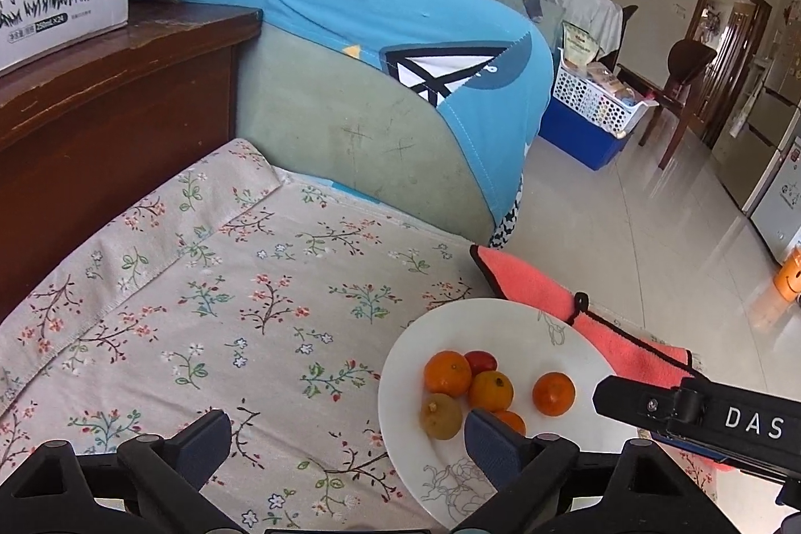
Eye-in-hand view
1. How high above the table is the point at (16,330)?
It's 33mm up.
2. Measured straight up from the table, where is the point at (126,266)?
Its height is 16mm.
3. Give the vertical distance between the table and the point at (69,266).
Its height is 38mm.
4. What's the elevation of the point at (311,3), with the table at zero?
It's 193mm up.
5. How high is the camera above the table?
The camera is at 239mm.
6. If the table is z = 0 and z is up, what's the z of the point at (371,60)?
It's 148mm up.
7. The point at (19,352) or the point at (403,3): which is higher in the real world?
It's the point at (403,3).
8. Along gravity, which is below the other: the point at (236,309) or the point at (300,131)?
The point at (236,309) is lower.
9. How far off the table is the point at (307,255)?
Its height is 0mm.
